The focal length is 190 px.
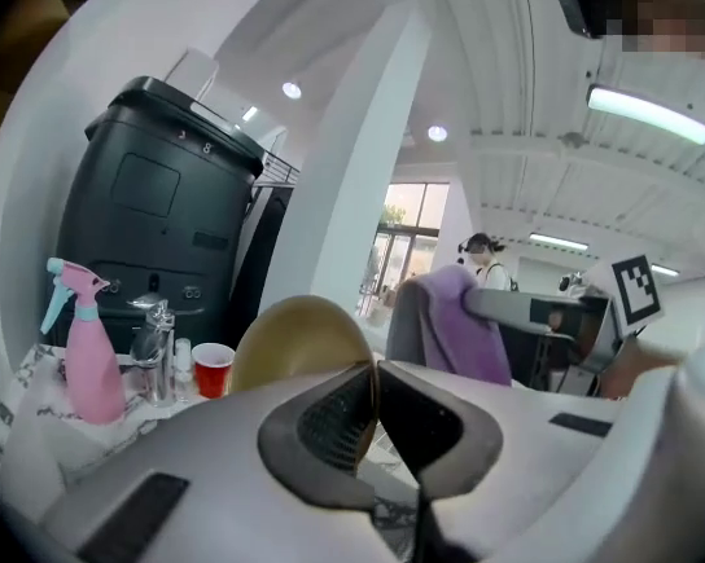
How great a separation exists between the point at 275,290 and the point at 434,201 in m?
6.22

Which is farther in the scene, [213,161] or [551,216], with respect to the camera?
[551,216]

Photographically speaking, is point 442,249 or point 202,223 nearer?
point 202,223

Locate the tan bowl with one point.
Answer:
[297, 337]

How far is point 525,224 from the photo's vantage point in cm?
296.5

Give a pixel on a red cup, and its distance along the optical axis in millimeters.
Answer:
(213, 368), 266 millimeters

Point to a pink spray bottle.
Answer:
(90, 355)

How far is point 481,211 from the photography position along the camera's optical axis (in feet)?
10.51

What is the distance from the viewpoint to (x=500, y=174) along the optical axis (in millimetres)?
2057

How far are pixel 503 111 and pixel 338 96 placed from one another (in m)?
1.85

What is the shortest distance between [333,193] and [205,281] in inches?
18.25

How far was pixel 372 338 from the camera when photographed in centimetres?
83.3

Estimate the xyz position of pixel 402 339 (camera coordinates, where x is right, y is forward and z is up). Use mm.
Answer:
(45, 172, -54)

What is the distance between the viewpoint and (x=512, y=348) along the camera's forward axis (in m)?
0.17

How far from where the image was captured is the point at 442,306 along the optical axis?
0.514ft

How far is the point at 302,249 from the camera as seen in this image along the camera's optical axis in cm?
52.4

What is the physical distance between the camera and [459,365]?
0.15m

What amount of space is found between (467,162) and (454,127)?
2.031ft

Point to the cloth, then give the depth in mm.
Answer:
(459, 324), 159 mm

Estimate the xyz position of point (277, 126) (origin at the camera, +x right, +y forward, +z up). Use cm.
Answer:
(-224.1, 454.5, 438.9)

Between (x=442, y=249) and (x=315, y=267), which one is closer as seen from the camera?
(x=315, y=267)
